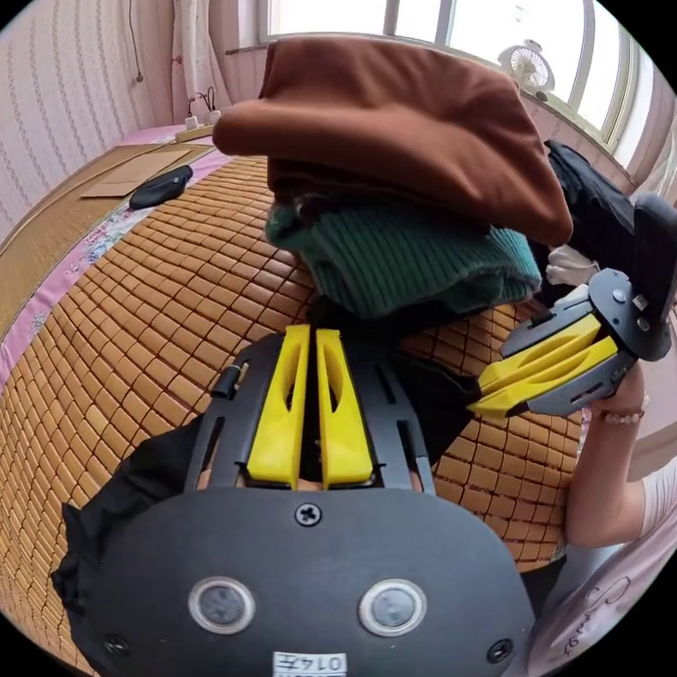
Using depth, how far is pixel (460, 177) from pixel (136, 394) in m? Tell me briefly.
=> Around 0.392 metres, point to point.
Looking at this photo, what's the depth of pixel (219, 335) in m? Tell me briefly.
=> Depth: 0.276 metres.
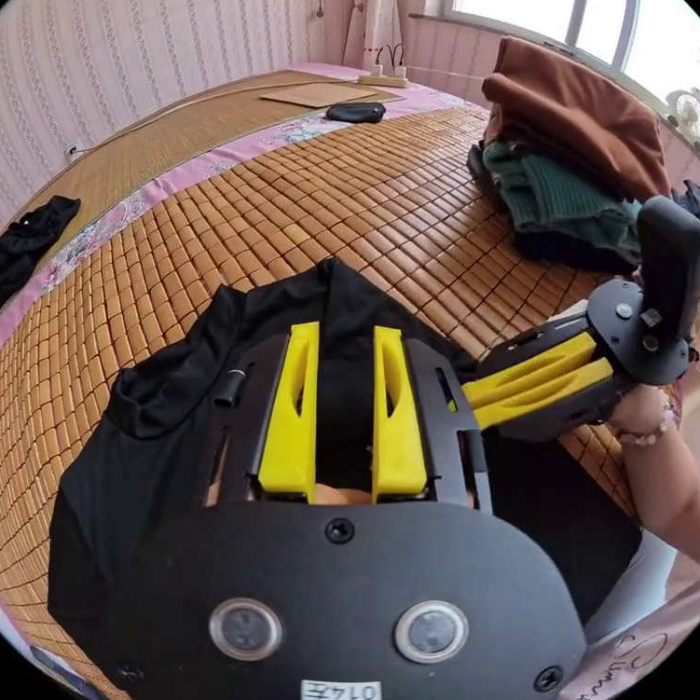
Using depth, how far is pixel (364, 203) from pixel (191, 311) in m? Tell me briefly.
=> Around 0.307 metres, point to point.
Looking at this photo, what's the depth of pixel (179, 187) in m? Tell me briefly.
=> Depth: 0.418 metres.
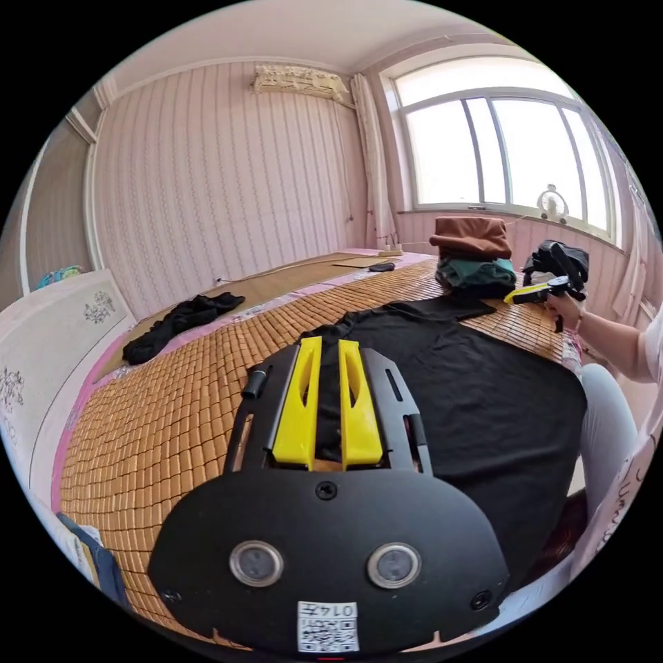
Using depth, how far is pixel (338, 322) from pixel (411, 268) in m? Tell me briefly.
=> Around 0.824 metres, point to point.
Looking at this photo, what's the depth of pixel (338, 322) in m? Tell me briefly.
=> Depth: 0.607 metres.
